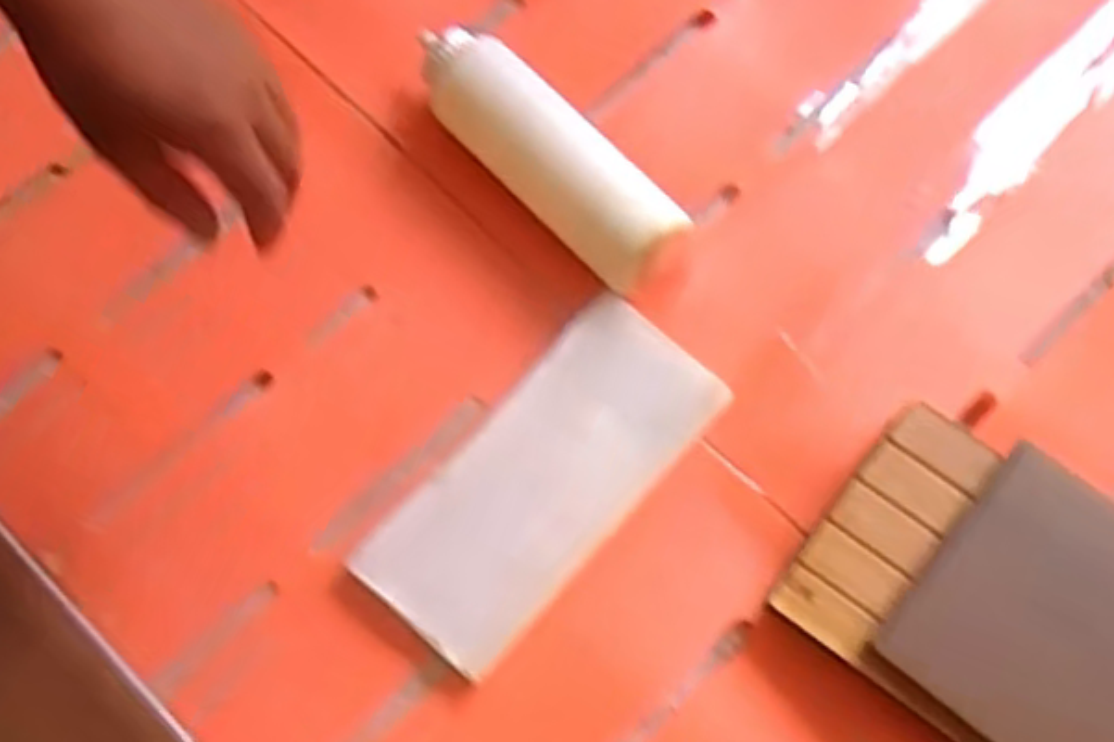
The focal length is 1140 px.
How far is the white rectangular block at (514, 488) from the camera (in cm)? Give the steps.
Opposite edges: (670, 339), (409, 627)
Physical size ≈ 22.8 cm
Size in pixels = √((670 - 409)² + (627 - 339)²) = 389 px
Distance = focal length × physical size / size in pixels = 1140 × 22.8 / 389 = 66.8 cm
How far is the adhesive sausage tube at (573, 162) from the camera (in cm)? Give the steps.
Opposite edges: (422, 36), (659, 261)
Physical size ≈ 20.6 cm
Size in pixels = √((659 - 422)² + (261 - 36)²) = 327 px
Distance = focal length × physical size / size in pixels = 1140 × 20.6 / 327 = 71.8 cm
